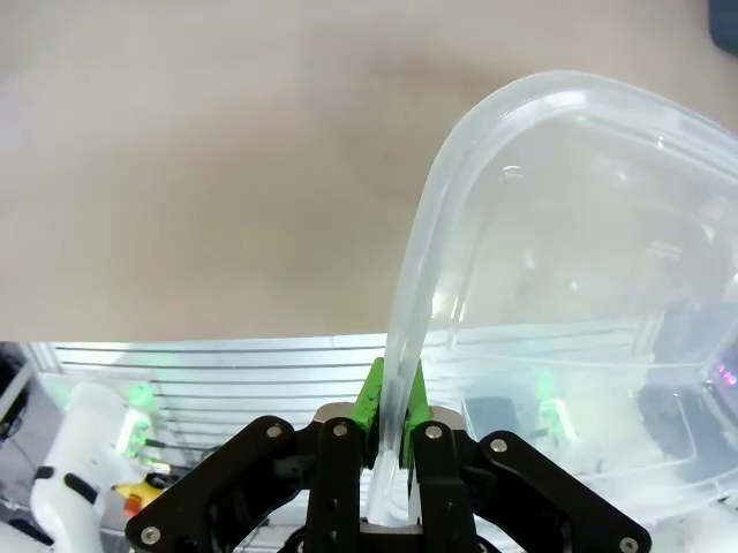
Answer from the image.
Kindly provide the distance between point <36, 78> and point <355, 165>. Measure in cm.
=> 27.8 cm
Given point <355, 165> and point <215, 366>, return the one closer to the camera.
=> Point <355, 165>
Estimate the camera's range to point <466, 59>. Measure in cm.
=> 25.2 cm
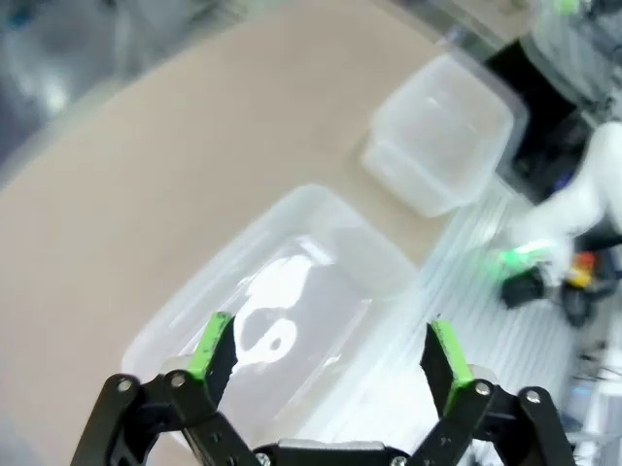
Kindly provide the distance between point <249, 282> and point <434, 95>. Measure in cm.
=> 58.7 cm
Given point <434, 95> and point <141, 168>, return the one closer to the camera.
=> Point <141, 168>
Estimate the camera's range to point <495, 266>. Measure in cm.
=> 77.7 cm
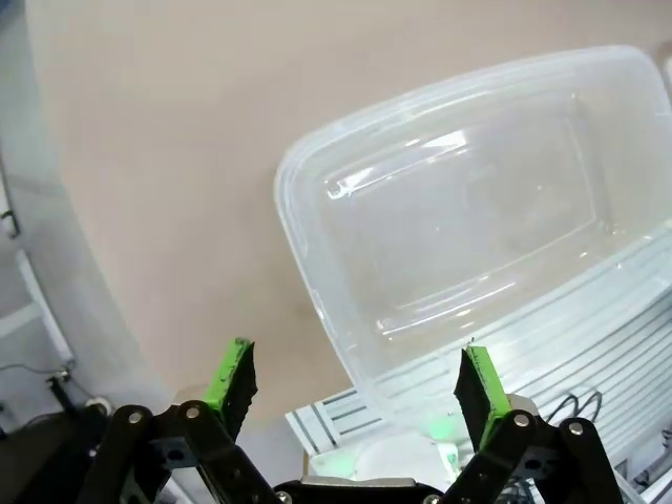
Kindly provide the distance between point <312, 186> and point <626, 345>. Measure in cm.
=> 61.9 cm
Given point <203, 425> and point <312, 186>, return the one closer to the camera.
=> Point <203, 425>
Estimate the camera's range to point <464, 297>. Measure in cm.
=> 33.9 cm
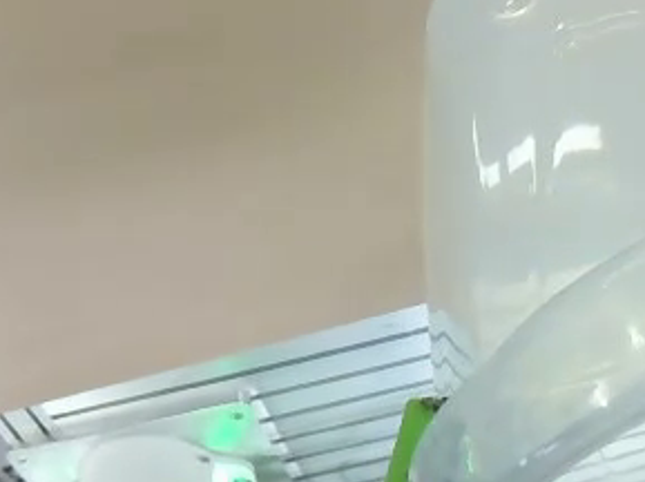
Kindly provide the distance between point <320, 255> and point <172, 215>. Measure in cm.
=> 7.4 cm
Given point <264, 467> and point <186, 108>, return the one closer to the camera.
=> Point <186, 108>
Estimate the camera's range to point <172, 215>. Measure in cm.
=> 37.6 cm
